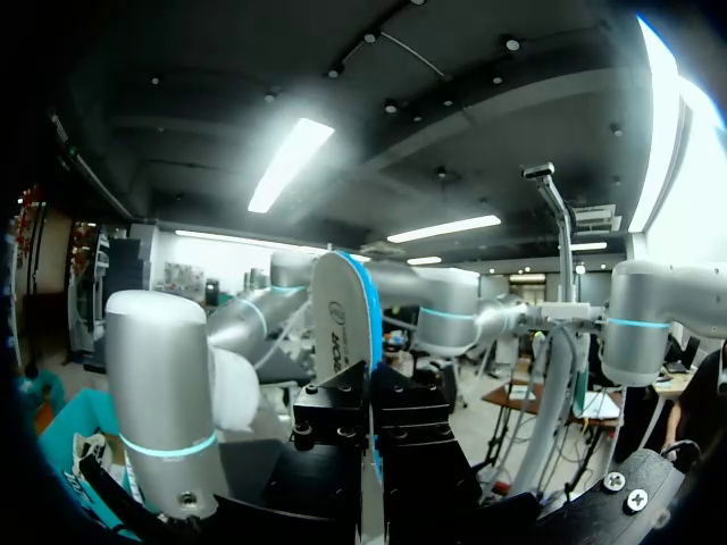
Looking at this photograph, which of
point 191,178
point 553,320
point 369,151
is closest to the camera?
point 553,320

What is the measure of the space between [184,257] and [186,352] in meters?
5.446

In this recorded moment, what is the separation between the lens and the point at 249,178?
126.58 inches

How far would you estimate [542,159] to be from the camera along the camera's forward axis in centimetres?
217.8

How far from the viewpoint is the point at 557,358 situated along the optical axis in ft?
1.808

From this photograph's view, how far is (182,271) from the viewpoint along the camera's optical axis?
391.3cm

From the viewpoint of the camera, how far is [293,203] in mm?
3980

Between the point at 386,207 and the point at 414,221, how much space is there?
787 millimetres

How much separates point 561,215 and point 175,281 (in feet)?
18.775

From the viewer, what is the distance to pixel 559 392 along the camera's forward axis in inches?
21.15

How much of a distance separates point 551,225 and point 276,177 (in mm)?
4538

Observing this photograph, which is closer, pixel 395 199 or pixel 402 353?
pixel 402 353

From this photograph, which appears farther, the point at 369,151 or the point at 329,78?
the point at 369,151

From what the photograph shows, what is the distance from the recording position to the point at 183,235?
398.2 cm

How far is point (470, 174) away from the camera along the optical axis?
2897 millimetres

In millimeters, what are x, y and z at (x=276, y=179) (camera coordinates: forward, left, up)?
(2067, 910, 961)

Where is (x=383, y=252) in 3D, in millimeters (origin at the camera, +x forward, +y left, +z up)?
(5491, -298, 604)

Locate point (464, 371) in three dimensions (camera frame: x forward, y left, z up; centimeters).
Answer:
(370.4, -161.2, -160.1)

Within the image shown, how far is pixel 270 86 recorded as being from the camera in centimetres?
161.1

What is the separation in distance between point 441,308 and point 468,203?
12.490ft

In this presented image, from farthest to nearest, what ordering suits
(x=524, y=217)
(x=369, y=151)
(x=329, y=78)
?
(x=524, y=217) > (x=369, y=151) > (x=329, y=78)

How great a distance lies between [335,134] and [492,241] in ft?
11.685
